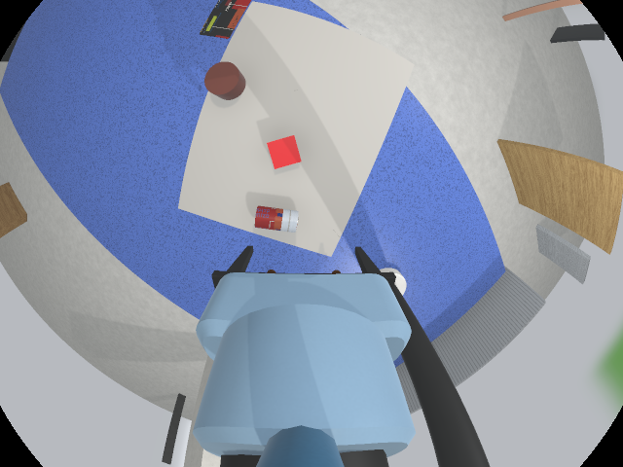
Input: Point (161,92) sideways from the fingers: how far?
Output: 22.5 cm left.
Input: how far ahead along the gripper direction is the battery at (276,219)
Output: Roughly 14.7 cm.
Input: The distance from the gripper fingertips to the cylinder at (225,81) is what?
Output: Roughly 23.2 cm.
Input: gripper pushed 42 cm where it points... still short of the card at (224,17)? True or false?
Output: False.
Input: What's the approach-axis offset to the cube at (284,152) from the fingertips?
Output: Roughly 14.3 cm.
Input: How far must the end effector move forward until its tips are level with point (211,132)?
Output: Roughly 17.2 cm.
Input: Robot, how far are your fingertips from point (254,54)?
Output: Roughly 28.7 cm.
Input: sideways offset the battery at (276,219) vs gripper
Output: 4.0 cm left.
